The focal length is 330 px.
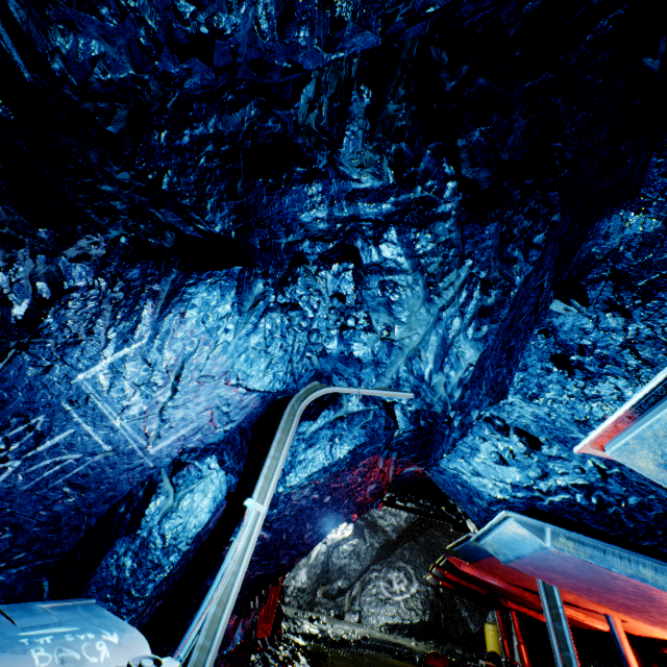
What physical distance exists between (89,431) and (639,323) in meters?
4.21

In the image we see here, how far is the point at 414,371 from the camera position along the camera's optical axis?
4293 mm

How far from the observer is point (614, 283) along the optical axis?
5.11 feet

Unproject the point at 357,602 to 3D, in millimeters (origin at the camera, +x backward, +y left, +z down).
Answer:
(-16312, -1198, 13177)

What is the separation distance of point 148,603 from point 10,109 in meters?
4.77

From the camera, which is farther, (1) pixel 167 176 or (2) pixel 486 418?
(1) pixel 167 176

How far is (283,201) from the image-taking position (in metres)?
3.36

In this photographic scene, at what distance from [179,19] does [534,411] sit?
122 inches

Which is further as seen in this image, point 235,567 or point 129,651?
point 235,567

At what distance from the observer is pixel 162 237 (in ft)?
10.6

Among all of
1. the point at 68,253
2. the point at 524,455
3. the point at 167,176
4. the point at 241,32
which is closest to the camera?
the point at 241,32

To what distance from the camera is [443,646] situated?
1448 cm

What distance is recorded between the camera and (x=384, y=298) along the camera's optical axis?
3826mm

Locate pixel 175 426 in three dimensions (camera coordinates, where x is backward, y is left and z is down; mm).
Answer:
(-3811, 1804, 1066)

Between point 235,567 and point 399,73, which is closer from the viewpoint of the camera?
point 399,73

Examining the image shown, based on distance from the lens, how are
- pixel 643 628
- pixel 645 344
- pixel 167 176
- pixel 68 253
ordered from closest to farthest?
pixel 645 344, pixel 68 253, pixel 167 176, pixel 643 628

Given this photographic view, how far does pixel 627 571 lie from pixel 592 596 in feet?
4.64

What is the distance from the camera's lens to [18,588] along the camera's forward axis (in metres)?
3.29

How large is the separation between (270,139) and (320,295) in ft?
5.31

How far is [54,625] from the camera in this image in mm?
2662

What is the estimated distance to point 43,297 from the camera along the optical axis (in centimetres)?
271

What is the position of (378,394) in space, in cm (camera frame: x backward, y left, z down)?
(-471, -64, 86)

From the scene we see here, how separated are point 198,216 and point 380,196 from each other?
1874 millimetres
